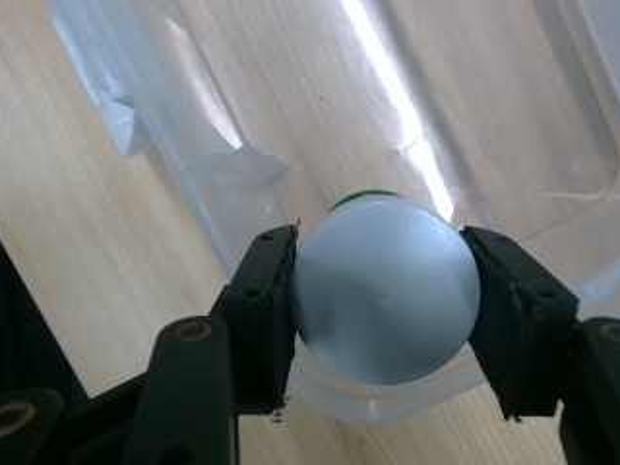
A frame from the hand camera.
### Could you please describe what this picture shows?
A black two-fingered gripper holds a round, pale grey-blue object with a bit of green at its edge, above a clear plastic container on a light wooden surface.

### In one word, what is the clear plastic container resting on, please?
Table

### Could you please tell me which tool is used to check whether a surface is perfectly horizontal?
A spirit level

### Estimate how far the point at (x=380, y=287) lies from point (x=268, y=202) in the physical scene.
Around 15.5cm

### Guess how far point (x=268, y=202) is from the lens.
Around 23.2cm

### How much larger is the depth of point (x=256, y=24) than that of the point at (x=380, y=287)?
Around 13.9cm

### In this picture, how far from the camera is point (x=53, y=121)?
Around 24.1cm

